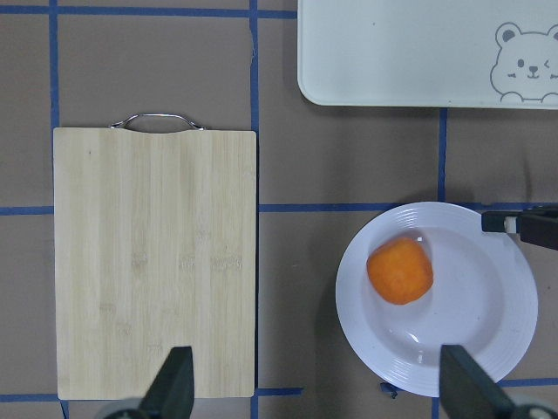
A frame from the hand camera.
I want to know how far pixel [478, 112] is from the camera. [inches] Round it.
21
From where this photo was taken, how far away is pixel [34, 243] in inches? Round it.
19
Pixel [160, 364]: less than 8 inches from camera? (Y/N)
N
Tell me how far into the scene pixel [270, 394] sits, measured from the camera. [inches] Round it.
21
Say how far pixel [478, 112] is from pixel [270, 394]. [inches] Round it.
18
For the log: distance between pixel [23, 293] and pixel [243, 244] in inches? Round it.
11
